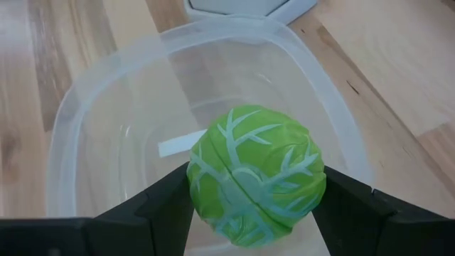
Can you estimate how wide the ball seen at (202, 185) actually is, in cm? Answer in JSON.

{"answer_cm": 4.8}

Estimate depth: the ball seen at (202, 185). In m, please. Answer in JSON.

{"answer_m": 0.080}

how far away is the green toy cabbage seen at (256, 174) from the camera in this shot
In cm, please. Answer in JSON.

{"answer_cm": 7.3}

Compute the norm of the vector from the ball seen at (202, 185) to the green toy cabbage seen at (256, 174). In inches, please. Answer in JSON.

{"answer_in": 0.8}

